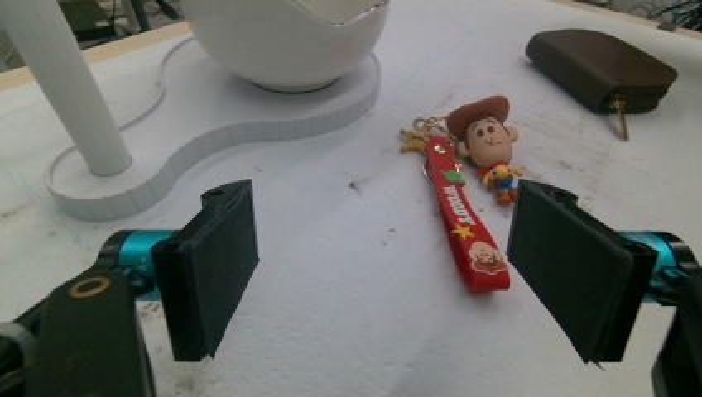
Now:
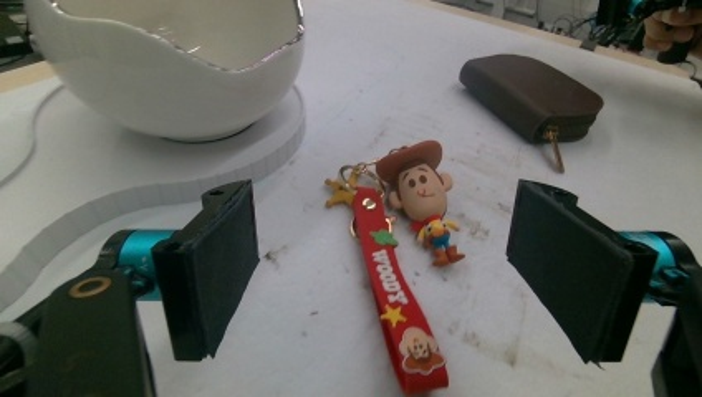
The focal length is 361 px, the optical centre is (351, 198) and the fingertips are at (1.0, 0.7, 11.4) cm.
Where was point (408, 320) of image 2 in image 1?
[475, 236]
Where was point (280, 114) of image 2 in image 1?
[360, 75]
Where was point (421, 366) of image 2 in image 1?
[487, 268]
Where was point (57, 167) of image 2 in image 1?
[179, 108]
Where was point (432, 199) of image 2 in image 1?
[499, 146]
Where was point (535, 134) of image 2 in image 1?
[600, 104]
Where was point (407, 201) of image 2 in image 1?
[475, 148]
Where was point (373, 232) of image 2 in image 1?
[443, 171]
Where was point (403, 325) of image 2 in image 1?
[471, 238]
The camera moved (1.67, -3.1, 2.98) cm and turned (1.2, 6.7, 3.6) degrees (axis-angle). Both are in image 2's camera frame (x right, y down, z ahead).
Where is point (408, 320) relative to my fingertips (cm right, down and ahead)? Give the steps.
In image 1: (475, 236)
Lens distortion: small
With the camera's turn undone = (475, 236) rotated by (-1.2, -6.7, -3.6) degrees = (432, 236)
Disparity in y = 236 - 320 = -84 px
Pixels from centre = 236 - 198 = 38 px
Depth = (focal length * move down - pixels from centre * move ahead) / disparity = (361 * (-3.1) - 38 * 2.98) / (-84) = (-1119.1 - 113.24) / (-84) = -1232.34 / (-84) = 14.7 cm
Right of the camera = (x - centre x) * depth / focal length = (408 - 351) * 14.7 / 361 = 2.3 cm
Down from the camera = (y - centre y) * depth / focal length = (320 - 198) * 14.7 / 361 = 5.0 cm
From the fingertips = (right, down, depth) - fingertips = (2.3, 5.0, 14.7) - (1.0, 0.7, 11.4) = (1.3, 4.3, 3.3) cm
Between the fingers? no
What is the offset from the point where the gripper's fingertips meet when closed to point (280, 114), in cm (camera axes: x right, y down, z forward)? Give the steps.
In image 1: (360, 75)
Lens distortion: small
With the camera's turn undone = (360, 75) rotated by (-1.2, -6.7, -3.6) degrees = (310, 84)
Disparity in x = 310 - 280 = 30 px
Pixels from centre = 310 - 351 = -41 px
Depth = (focal length * move right - pixels from centre * move ahead) / disparity = (361 * 1.67 - (-41) * 2.98) / 30 = (602.87 - (-122.18)) / 30 = 725.05 / 30 = 24.2 cm
Right of the camera = (x - centre x) * depth / focal length = (280 - 351) * 24.2 / 361 = -4.8 cm
Down from the camera = (y - centre y) * depth / focal length = (114 - 198) * 24.2 / 361 = -5.6 cm
From the fingertips = (right, down, depth) - fingertips = (-4.8, -5.6, 24.2) - (1.0, 0.7, 11.4) = (-5.8, -6.3, 12.8) cm
Between the fingers? no
